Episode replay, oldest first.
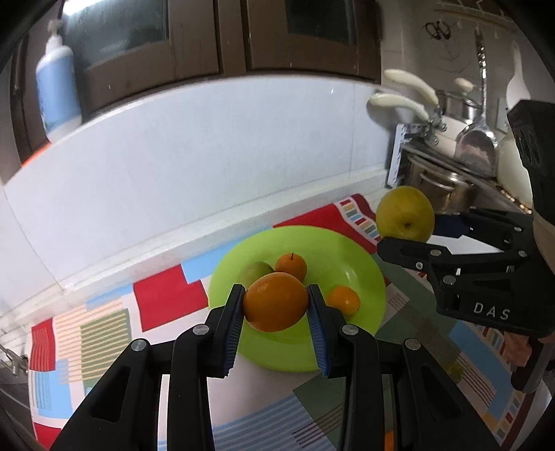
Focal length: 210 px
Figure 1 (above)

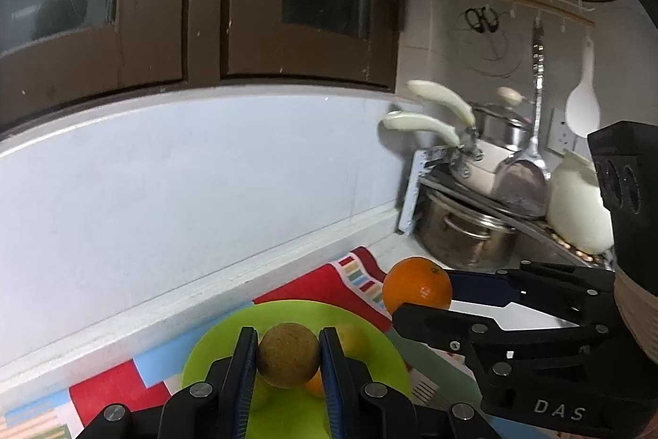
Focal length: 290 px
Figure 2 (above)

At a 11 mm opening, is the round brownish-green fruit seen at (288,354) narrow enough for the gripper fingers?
No
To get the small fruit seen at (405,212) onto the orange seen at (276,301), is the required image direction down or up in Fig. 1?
Down
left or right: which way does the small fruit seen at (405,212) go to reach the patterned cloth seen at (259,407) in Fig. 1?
Left
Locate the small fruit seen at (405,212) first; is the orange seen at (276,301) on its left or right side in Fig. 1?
Left
